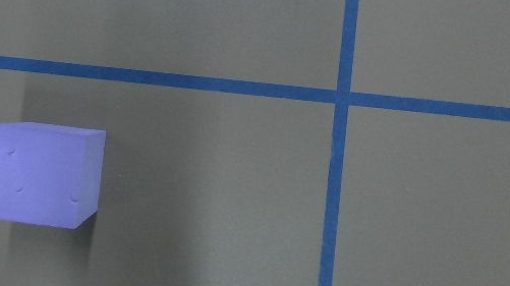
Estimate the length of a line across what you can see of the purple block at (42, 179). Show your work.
Real size ≈ 6.3 cm
Opposite edges: (38, 224), (49, 125)
Size in the image = √((49 − 38)² + (224 − 125)²) = 100 px
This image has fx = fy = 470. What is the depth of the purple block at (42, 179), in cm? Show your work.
Depth = focal length × real size / size in the image = 470 × 6.3 / 100 = 29.6 cm
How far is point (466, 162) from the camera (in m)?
0.342
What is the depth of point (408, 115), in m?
0.345
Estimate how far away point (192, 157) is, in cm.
35.2
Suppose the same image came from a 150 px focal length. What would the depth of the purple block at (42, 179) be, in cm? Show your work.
Depth = focal length × real size / size in the image = 150 × 6.3 / 100 = 9.4 cm
